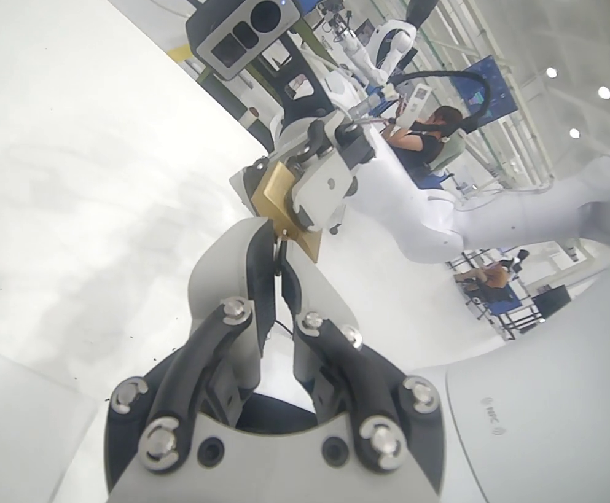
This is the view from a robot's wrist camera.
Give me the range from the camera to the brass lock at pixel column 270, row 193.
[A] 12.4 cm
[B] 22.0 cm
A
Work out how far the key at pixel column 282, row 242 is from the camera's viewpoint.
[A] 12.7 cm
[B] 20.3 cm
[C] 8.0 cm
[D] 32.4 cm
A
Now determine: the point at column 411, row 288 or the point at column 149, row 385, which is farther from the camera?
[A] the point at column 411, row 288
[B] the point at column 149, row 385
A
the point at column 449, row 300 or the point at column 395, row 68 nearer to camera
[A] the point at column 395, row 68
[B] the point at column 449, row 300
A
